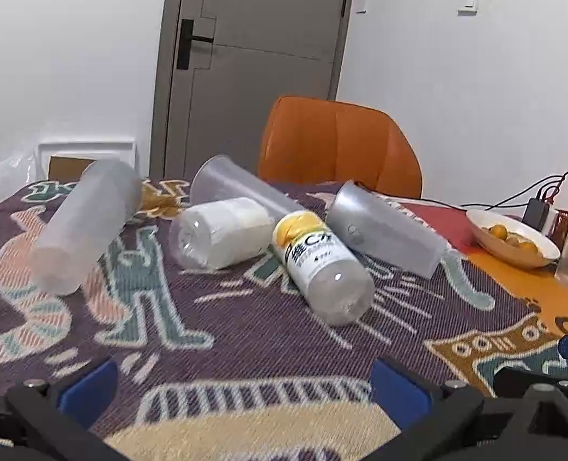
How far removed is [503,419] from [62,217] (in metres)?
0.373

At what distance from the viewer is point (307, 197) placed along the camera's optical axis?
67.3cm

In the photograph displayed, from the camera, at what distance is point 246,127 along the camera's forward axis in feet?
6.149

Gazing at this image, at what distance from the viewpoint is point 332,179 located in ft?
3.486

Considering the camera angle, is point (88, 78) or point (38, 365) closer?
point (38, 365)

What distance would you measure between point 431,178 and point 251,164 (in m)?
0.903

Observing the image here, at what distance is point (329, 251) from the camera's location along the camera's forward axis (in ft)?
1.219

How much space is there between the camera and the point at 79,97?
1.549 m

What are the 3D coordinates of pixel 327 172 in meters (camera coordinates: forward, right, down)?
(1.046, 0.115, -0.150)

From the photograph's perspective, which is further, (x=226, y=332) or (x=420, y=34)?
(x=420, y=34)

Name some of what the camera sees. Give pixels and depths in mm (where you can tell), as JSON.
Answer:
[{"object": "clear cup", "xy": [235, 185]}, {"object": "yellow-labelled cup", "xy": [319, 262], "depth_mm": 362}, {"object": "frosted cup", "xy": [85, 226], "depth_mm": 349}, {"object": "white-filled cup", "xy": [224, 232], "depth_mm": 388}, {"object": "grey cup", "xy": [387, 226], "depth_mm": 490}, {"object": "orange chair", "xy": [338, 145], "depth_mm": 1053}]

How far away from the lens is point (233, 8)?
63.60 inches

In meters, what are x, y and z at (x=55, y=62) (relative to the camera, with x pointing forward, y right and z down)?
(1.437, -0.957, -0.751)

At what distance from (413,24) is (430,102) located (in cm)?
34.2

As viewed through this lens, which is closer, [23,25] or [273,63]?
[23,25]

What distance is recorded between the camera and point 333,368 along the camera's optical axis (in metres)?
0.309

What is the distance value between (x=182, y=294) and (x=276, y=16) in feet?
5.576

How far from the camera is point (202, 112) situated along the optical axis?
1768mm
